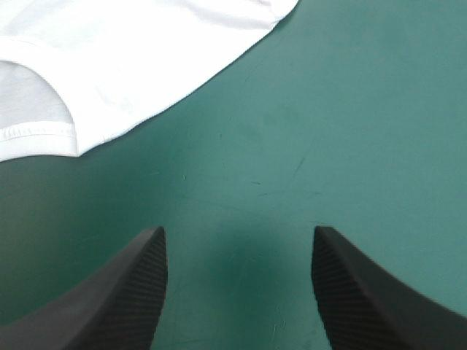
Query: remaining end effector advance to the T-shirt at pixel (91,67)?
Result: 20.8 cm.
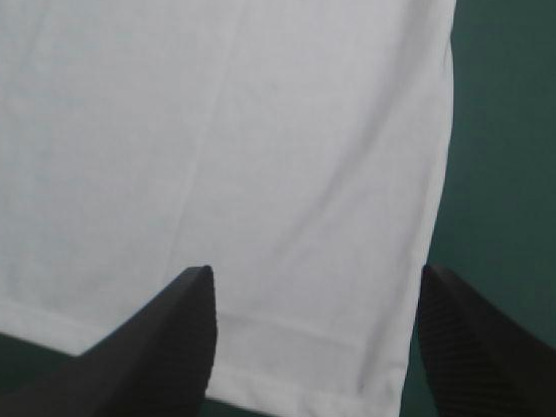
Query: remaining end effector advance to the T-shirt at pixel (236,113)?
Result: 22.1 cm.
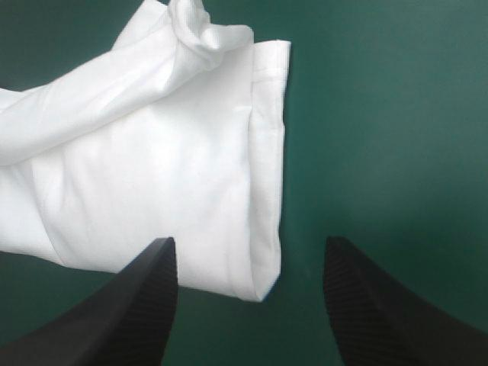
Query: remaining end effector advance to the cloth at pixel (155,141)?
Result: 10.7 cm.
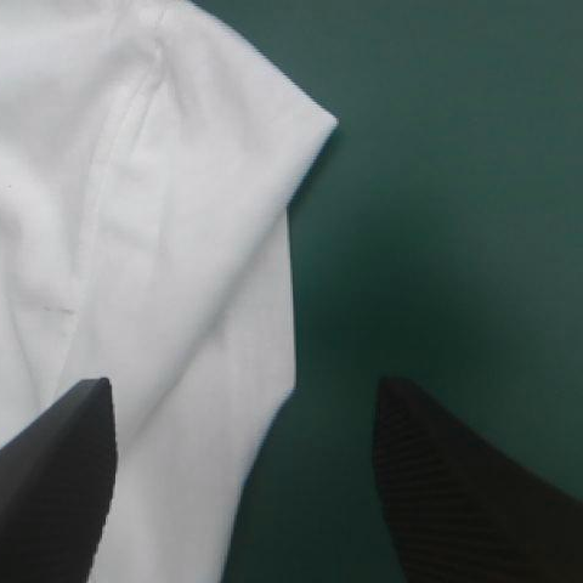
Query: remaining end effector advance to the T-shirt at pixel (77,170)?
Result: 11.4 cm.
